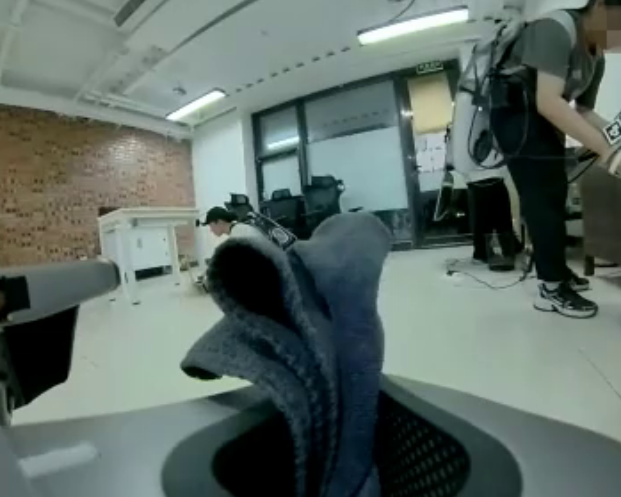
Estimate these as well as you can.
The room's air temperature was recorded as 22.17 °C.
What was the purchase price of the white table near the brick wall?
The price of the table cannot be determined from the photo.
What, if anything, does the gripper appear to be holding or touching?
The gripper appears to be in contact with a dark bluish-grey piece of fabric.
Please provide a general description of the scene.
The photo shows an indoor room with a pale floor, a brick wall on the left, and glass partitions at the back. A dark bluish-grey fabric item is prominent in the foreground, while people wearing equipment on their backs are visible farther away. A white table stands near the brick wall, and dark office chairs are visible at the back.
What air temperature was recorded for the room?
22.17 °C
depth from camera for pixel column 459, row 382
1.8 ft
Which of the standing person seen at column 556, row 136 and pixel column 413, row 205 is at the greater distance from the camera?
pixel column 413, row 205
